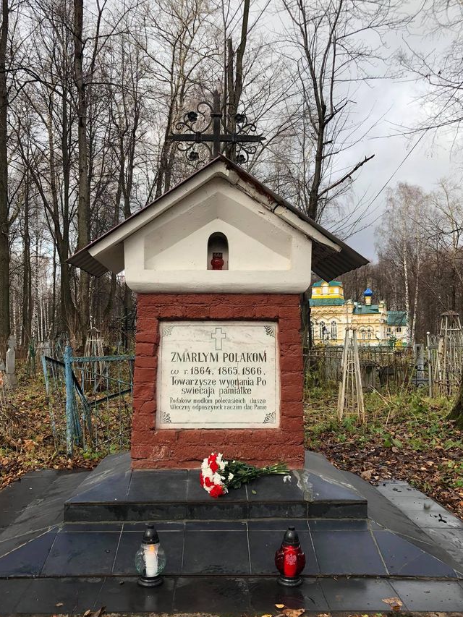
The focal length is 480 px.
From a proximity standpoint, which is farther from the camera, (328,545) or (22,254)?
(22,254)

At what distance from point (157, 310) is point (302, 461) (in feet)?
7.16

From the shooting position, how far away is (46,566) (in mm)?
3858

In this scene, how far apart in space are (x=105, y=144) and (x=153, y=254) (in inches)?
526

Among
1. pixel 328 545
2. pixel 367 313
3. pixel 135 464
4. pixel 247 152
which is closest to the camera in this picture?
pixel 328 545

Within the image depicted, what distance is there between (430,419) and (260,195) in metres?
6.55

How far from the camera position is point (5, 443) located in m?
7.93

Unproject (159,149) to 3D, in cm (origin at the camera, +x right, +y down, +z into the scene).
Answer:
(-290, -640, 1943)

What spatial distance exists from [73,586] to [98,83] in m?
10.4

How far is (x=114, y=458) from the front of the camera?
19.2 feet

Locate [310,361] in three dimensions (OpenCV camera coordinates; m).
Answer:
(2.54, 1.70, 15.54)

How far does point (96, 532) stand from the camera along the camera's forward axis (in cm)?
425

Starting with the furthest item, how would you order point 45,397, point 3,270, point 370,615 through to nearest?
1. point 3,270
2. point 45,397
3. point 370,615

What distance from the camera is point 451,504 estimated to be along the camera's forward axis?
5.72m

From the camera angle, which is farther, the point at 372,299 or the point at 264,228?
the point at 372,299

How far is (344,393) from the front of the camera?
1064 cm

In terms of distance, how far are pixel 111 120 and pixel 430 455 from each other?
1482 cm

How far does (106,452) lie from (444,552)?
510cm

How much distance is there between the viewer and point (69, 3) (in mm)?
13370

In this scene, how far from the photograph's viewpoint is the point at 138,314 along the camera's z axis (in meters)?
5.10

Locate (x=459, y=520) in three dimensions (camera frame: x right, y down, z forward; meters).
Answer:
(2.42, 2.26, 5.16)

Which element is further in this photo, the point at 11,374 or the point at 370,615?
the point at 11,374

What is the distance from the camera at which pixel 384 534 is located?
4.31 meters
